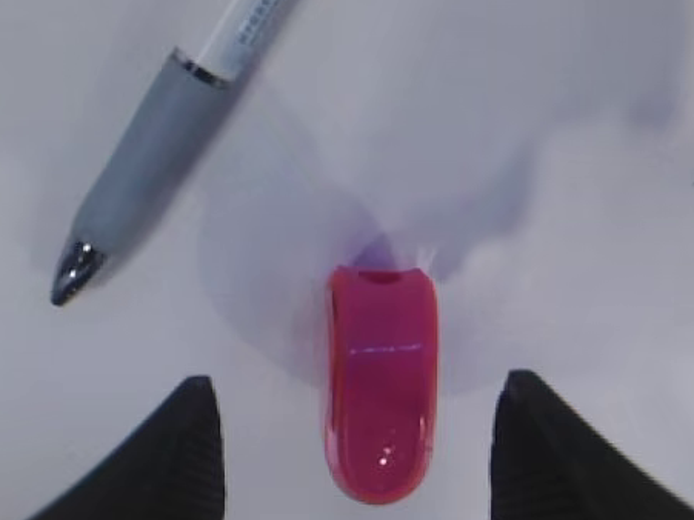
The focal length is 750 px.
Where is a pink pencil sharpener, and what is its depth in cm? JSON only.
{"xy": [382, 380], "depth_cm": 13.1}
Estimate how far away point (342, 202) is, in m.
0.15
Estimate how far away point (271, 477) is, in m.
0.17
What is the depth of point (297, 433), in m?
0.17
